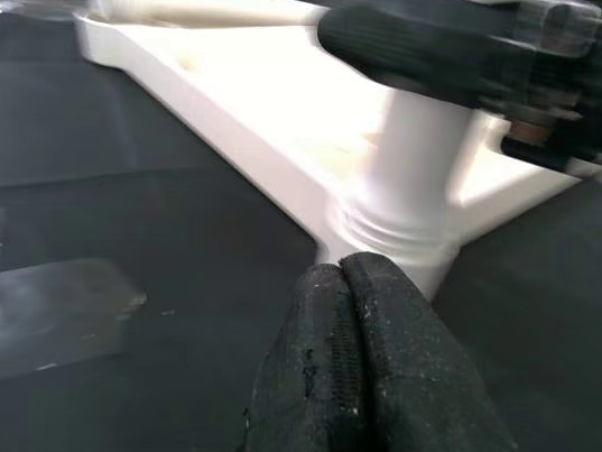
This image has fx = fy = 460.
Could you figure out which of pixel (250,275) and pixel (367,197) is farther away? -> Pixel (250,275).
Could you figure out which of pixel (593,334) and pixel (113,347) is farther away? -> Pixel (593,334).
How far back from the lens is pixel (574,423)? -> 0.176 metres.
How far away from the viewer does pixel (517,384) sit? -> 0.187 metres.
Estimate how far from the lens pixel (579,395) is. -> 0.187 metres.
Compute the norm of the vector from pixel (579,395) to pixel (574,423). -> 0.016 metres.
